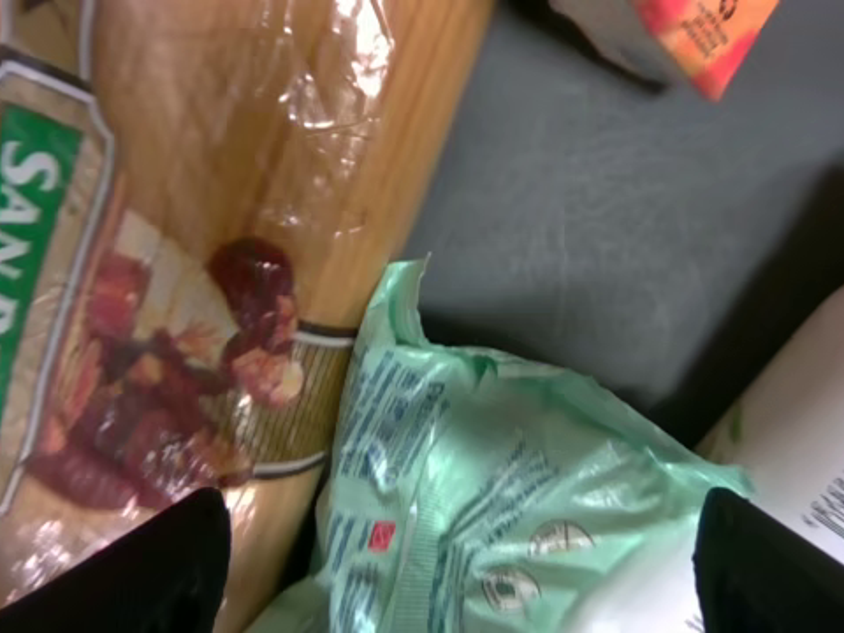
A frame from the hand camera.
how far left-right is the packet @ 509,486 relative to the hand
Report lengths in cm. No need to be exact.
1 cm to the right
